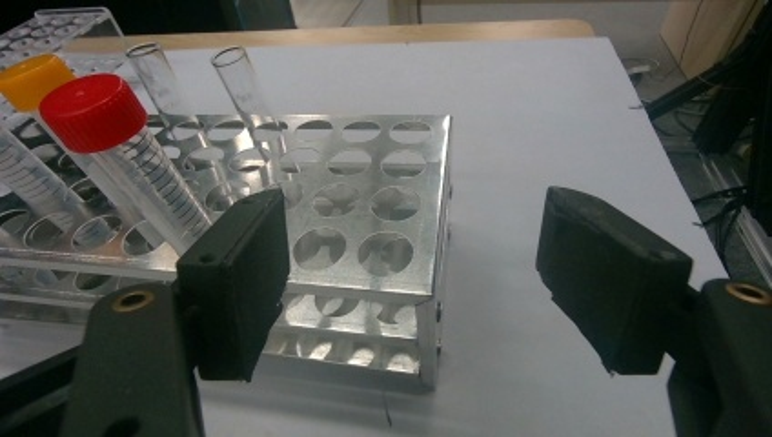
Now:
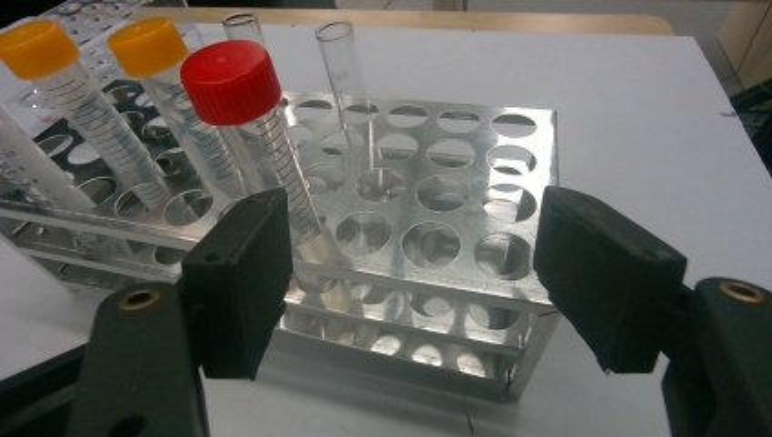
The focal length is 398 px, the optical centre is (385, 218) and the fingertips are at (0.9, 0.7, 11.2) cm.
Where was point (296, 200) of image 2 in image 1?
[187, 215]
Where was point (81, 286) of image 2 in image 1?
[9, 321]
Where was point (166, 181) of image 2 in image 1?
[85, 208]
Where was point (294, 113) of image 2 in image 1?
[205, 135]
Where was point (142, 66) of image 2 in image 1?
[27, 102]
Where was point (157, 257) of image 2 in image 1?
[80, 285]
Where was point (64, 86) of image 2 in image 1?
out of view
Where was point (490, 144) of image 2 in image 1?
[387, 151]
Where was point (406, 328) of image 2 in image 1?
[334, 332]
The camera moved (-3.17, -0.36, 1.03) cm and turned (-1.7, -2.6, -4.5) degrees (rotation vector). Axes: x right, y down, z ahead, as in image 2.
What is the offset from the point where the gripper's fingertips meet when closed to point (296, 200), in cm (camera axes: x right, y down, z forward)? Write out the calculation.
In image 1: (187, 215)
Lens distortion: small
Without the rotation = (187, 215) rotated by (1.7, 2.6, 4.5) degrees = (210, 189)
Disparity in x = 210 - 296 = -86 px
Pixels from centre = 210 - 385 = -175 px
Depth = (focal length * move right - pixels from centre * move ahead) / disparity = (398 * (-3.17) - (-175) * 1.03) / (-86) = (-1261.66 - (-180.25)) / (-86) = -1081.41 / (-86) = 12.6 cm
Right of the camera = (x - centre x) * depth / focal length = (296 - 385) * 12.6 / 398 = -2.8 cm
Down from the camera = (y - centre y) * depth / focal length = (200 - 218) * 12.6 / 398 = -0.6 cm
From the fingertips = (right, down, depth) - fingertips = (-2.8, -0.6, 12.6) - (0.9, 0.7, 11.2) = (-3.7, -1.3, 1.4) cm
Between the fingers? no
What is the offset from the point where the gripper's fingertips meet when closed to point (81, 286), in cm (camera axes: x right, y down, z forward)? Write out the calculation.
In image 1: (9, 321)
Lens distortion: small
Without the rotation = (9, 321) rotated by (1.7, 2.6, 4.5) degrees = (38, 277)
Disparity in x = 38 - 81 = -43 px
Pixels from centre = 38 - 385 = -347 px
Depth = (focal length * move right - pixels from centre * move ahead) / disparity = (398 * (-3.17) - (-347) * 1.03) / (-43) = (-1261.66 - (-357.41)) / (-43) = -904.25 / (-43) = 21.0 cm
Right of the camera: about -16.3 cm
Down from the camera: about 3.7 cm
From the fingertips = (right, down, depth) - fingertips = (-16.3, 3.7, 21.0) - (0.9, 0.7, 11.2) = (-17.2, 3.0, 9.8) cm
Between the fingers? no
